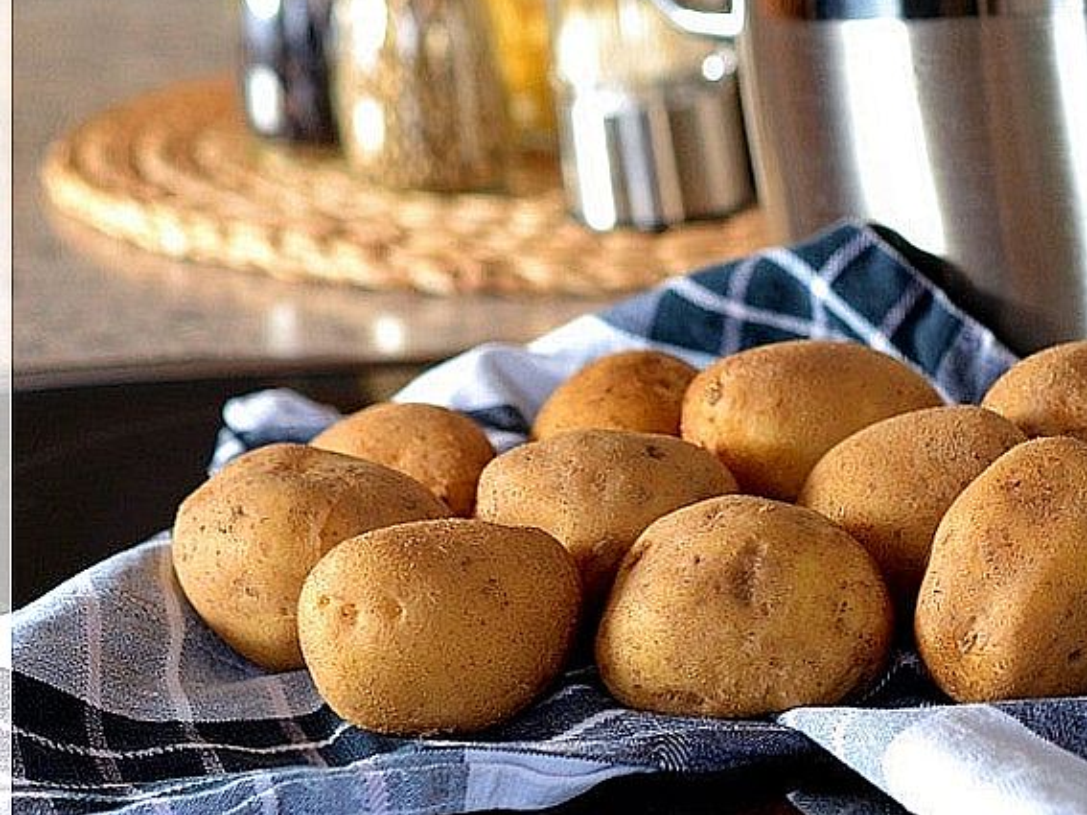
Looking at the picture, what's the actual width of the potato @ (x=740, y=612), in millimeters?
65 millimeters.

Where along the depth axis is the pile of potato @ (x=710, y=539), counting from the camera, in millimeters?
801 millimeters.

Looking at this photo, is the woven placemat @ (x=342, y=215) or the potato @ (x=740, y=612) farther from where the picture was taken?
The woven placemat.

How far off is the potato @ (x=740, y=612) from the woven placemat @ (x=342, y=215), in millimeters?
658 millimeters.

